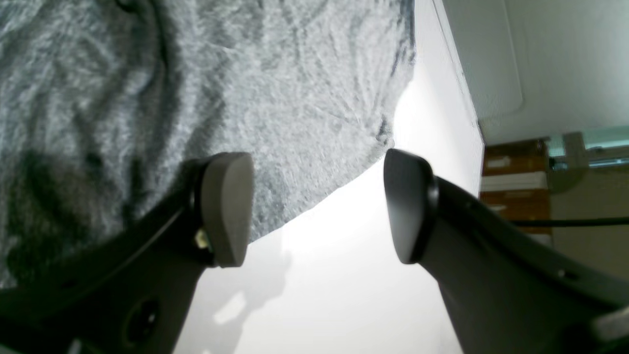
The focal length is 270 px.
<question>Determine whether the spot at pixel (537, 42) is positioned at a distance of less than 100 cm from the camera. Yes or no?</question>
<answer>yes</answer>
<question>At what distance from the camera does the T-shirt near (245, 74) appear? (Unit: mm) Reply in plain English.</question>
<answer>The T-shirt near (245, 74) sits 166 mm from the camera.</answer>
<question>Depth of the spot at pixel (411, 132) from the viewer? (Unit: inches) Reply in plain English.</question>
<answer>The depth of the spot at pixel (411, 132) is 14.4 in.</answer>
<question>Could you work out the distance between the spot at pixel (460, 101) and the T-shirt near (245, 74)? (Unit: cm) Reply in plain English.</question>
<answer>Going straight from the spot at pixel (460, 101) to the T-shirt near (245, 74) covers 58.2 cm.</answer>
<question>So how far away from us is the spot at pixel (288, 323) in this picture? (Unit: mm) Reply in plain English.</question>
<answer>The camera sees the spot at pixel (288, 323) at a depth of 187 mm.</answer>
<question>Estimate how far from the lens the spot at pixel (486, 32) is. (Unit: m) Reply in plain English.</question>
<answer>In camera coordinates, the spot at pixel (486, 32) has a depth of 0.609 m.</answer>
